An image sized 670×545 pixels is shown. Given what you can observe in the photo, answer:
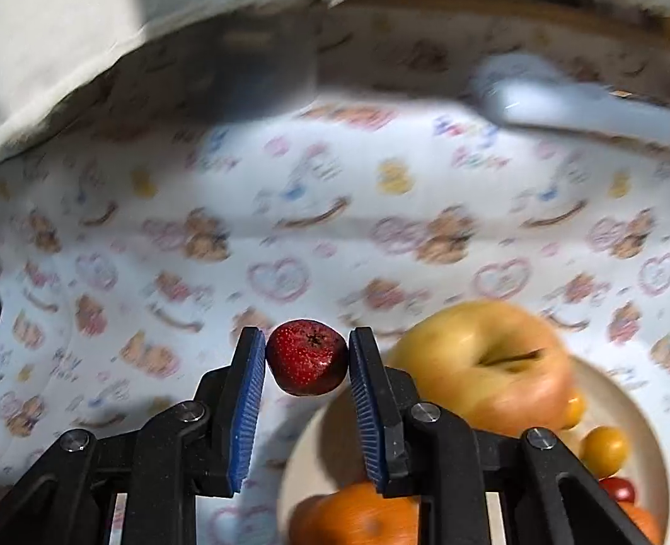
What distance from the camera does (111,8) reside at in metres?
0.09

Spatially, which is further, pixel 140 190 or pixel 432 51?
pixel 432 51

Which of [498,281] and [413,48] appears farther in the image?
[413,48]

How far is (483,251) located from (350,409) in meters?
0.11

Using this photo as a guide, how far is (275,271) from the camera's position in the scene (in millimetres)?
220

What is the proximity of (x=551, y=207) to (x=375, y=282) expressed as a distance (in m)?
0.11

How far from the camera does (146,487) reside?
57 millimetres

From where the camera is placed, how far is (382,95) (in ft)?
0.66

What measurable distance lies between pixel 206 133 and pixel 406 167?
0.10 meters

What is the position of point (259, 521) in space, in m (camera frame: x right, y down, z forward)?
(-0.034, 0.123, 0.158)

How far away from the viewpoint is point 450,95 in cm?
19.8

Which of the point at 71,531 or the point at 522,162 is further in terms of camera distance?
the point at 522,162

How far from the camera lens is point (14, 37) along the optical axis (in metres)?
0.07

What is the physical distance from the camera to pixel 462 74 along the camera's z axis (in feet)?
0.73

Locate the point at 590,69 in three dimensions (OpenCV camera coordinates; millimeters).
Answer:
(207, -152, 225)

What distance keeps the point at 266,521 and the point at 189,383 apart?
0.346 ft

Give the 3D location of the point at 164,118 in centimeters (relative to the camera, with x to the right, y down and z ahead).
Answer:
(-9.4, -8.5, 18.8)

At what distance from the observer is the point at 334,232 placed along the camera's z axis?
0.20 meters

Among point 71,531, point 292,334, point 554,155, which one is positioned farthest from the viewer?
point 554,155

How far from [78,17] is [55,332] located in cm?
25.7

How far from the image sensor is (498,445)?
7.7 centimetres

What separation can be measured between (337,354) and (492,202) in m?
0.12

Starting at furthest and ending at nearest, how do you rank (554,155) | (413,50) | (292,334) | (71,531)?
(413,50), (554,155), (292,334), (71,531)
